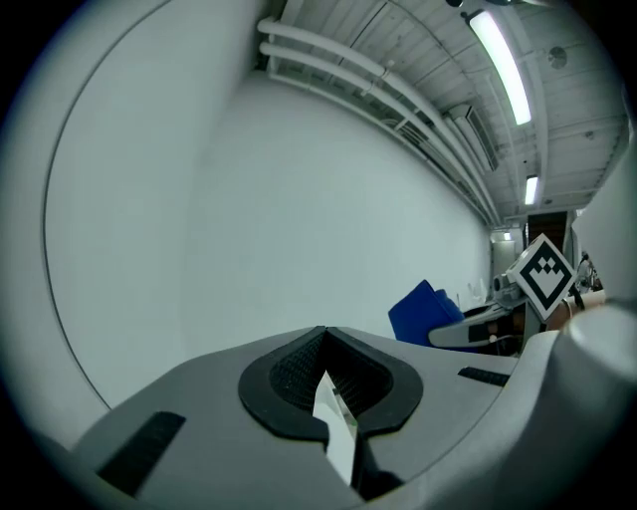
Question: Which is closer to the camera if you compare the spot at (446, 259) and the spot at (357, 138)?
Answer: spot at (357, 138)

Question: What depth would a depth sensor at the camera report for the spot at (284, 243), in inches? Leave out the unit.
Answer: 35.5

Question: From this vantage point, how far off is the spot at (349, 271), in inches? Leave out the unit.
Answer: 42.9

